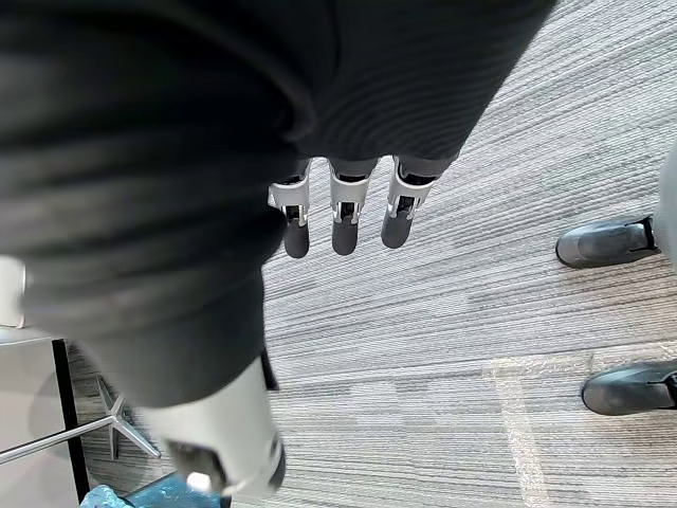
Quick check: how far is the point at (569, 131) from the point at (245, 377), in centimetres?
58.7 centimeters

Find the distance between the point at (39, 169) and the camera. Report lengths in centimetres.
3.9 centimeters

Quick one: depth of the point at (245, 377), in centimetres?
7.1 centimeters

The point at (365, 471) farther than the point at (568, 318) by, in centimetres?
20.9 centimeters

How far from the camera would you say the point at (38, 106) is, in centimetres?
3.6 centimeters

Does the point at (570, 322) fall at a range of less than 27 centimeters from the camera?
no

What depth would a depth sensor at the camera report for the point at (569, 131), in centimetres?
46.6 centimeters

